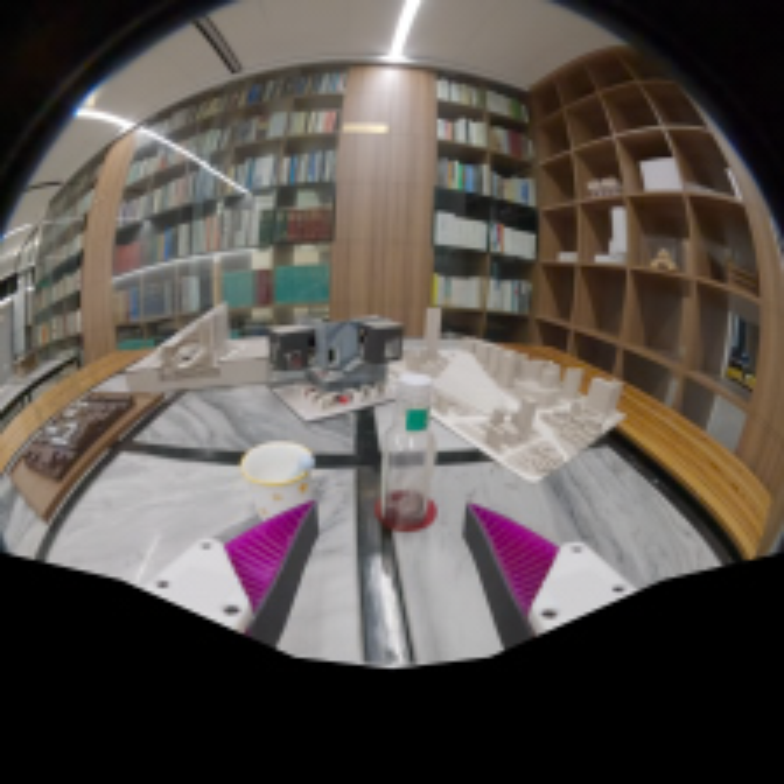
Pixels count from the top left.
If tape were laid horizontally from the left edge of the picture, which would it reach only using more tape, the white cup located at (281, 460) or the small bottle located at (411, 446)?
the small bottle
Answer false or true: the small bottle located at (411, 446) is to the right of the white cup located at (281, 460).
true
